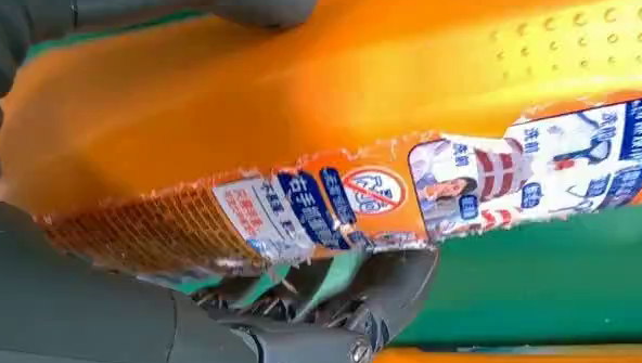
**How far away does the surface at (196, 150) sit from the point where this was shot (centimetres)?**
around 13.2 centimetres

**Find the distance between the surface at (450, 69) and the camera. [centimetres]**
around 11.7 centimetres

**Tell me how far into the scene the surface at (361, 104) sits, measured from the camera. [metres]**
around 0.122 metres

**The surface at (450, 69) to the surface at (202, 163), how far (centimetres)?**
around 7.1 centimetres

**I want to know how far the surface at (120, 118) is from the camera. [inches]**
around 5.2 inches

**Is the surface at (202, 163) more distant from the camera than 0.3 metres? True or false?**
false

